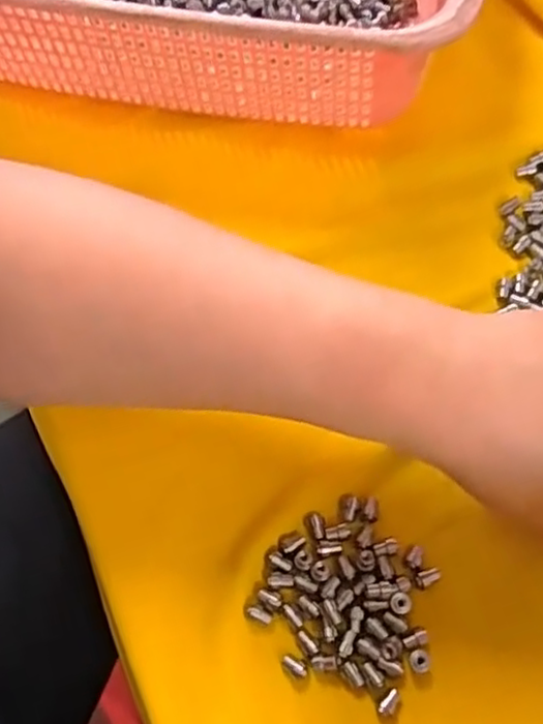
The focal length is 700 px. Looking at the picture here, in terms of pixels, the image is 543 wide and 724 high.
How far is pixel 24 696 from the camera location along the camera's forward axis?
0.466 metres

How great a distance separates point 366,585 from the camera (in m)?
0.261

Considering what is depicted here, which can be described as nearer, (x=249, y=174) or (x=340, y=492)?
(x=340, y=492)

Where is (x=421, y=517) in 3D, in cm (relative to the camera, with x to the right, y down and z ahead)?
(6.2, 6.5, 27.8)

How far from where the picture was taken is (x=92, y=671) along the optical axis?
486 millimetres

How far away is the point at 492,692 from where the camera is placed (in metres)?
0.243

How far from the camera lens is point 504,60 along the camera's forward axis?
387mm

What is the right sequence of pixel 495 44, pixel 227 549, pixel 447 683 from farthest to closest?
pixel 495 44
pixel 227 549
pixel 447 683

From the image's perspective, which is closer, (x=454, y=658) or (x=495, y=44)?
(x=454, y=658)

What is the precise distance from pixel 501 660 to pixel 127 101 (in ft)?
1.045

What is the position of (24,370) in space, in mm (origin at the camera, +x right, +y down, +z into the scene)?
(-84, 5, 244)

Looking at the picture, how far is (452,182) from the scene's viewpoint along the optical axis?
0.365 m

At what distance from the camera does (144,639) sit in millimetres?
257

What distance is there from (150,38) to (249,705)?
28.8cm

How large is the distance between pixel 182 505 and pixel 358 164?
0.200 metres

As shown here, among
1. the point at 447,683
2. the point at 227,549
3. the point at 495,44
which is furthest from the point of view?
the point at 495,44

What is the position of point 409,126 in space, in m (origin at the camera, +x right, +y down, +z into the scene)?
(0.072, -0.119, 0.375)

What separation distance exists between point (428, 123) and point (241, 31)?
11.4cm

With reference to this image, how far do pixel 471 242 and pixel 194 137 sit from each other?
0.510 ft

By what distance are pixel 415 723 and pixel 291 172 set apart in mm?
276

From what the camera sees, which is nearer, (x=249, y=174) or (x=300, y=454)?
(x=300, y=454)

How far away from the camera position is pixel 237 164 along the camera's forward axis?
0.390 m

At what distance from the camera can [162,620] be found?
0.260 m
